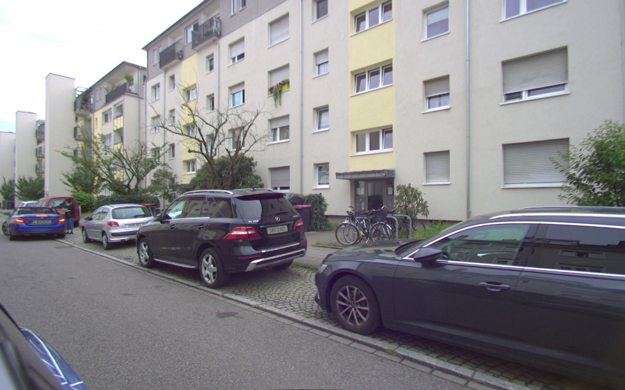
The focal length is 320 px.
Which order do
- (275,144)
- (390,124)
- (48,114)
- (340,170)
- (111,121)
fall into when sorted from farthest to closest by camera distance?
(48,114) > (111,121) > (275,144) > (340,170) > (390,124)

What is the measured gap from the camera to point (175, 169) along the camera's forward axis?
26.0 meters

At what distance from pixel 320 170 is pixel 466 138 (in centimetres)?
756

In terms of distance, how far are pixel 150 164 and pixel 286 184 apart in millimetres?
14120

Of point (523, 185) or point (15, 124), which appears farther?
point (15, 124)

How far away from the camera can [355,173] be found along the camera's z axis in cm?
1364

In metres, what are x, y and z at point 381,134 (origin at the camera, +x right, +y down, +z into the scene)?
(3.21, -2.54, 14.20)

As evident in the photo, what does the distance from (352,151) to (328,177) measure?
5.58ft

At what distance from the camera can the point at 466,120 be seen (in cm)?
1160

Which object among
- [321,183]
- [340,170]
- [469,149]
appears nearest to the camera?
[469,149]

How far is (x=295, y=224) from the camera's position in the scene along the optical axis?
6.35 metres

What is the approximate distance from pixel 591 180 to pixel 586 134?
106 inches

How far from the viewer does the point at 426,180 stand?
1275 centimetres

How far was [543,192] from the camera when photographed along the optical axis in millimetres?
10115

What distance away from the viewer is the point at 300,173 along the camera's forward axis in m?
16.7

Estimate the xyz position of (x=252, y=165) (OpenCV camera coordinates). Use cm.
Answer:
(-308, -154, 1803)

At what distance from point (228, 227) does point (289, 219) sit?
3.86 ft

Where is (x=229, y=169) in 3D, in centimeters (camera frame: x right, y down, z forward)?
(-398, -119, 1641)

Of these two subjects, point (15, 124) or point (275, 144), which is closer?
point (275, 144)

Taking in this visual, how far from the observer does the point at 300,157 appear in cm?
1680

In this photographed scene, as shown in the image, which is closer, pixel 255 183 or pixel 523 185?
pixel 523 185

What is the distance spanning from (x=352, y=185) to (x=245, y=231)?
1003 cm

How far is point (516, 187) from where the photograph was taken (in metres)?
10.6
